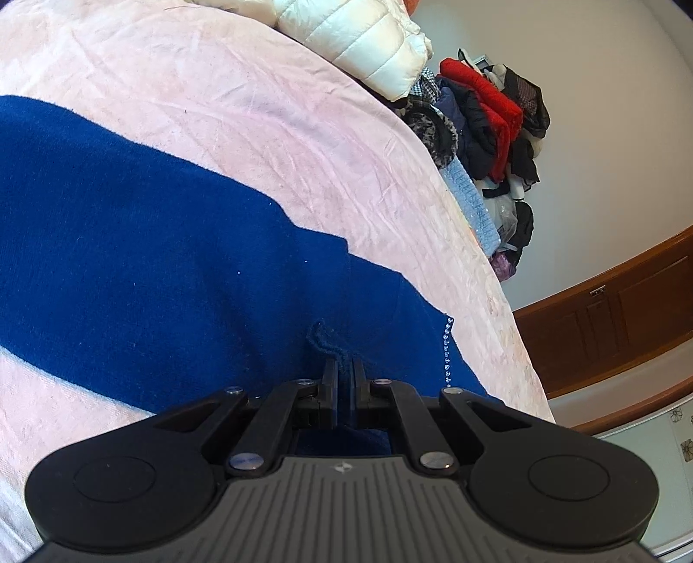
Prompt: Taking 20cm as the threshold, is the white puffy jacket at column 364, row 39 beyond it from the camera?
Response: Yes

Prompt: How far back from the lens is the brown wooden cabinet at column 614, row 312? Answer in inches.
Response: 72.0in

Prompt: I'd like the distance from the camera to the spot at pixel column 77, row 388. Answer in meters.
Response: 0.088m

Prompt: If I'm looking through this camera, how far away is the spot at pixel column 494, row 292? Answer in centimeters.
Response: 58.5cm

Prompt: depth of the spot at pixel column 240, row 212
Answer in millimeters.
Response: 175mm

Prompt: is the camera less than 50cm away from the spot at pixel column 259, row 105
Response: Yes

